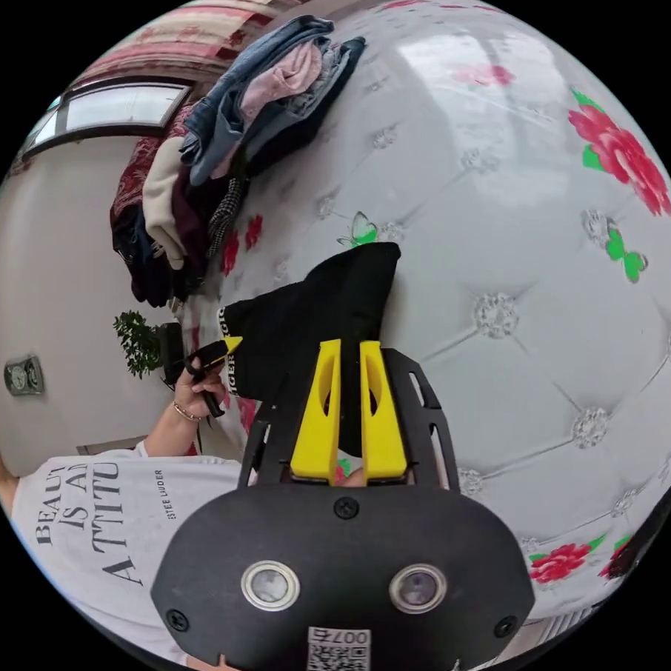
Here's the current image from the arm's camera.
Q1. From the viewpoint of this shot, is pixel x=226, y=218 under 20 centimeters away? Return a boolean.
A1. False

Q2. closer to camera: pixel x=329, y=162 or pixel x=477, y=466? Reply in plain English.
A2. That's pixel x=477, y=466.

Q3. How far off is pixel x=226, y=218 from pixel x=400, y=190 in cm? Reply in plain English.
A3. About 45.8 centimeters, straight-line.

Q4. How far back from the lens is pixel x=394, y=293 in cm? Reply in plain English.
A4. I'd say 17.5 centimeters.

Q5. Which would the camera see as farther away: pixel x=255, y=169 or pixel x=383, y=455? Reply in plain English.
A5. Pixel x=255, y=169 sits farther back.

Q6. How far from the camera would you say pixel x=400, y=190 is in cm? Reply in plain English.
A6. I'd say 16.6 centimeters.

